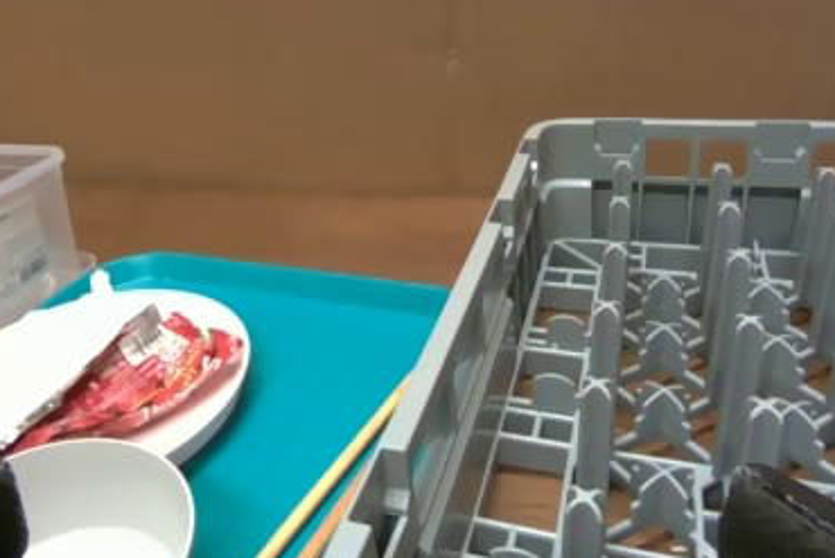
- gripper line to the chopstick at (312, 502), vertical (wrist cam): 173 mm down
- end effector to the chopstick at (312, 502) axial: 174 mm
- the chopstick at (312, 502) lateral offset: 26 mm to the left
